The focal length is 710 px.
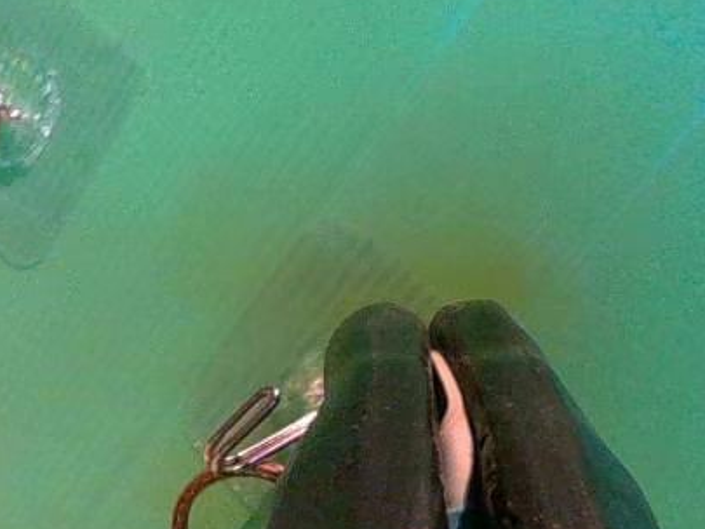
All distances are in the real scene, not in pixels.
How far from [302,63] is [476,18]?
0.107 ft

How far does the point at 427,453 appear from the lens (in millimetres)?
66

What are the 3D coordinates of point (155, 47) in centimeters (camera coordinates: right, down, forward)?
(-3.9, -4.3, 14.3)

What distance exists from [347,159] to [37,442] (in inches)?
3.75

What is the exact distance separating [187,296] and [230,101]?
0.04 m

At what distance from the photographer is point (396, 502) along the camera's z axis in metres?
0.06

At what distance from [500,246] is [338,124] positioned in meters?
0.04

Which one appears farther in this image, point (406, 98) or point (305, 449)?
point (406, 98)

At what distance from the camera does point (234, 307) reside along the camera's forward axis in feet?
0.45

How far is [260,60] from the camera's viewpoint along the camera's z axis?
0.438ft

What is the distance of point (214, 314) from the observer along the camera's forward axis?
0.453ft

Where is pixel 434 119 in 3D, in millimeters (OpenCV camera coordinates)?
(14, -24, 120)

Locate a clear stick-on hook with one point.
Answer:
(249, 428)

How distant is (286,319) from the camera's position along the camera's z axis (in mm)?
134

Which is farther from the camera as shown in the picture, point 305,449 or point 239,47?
point 239,47

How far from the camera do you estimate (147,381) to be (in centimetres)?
14.4

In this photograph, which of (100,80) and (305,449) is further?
(100,80)

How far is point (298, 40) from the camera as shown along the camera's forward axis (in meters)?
0.13
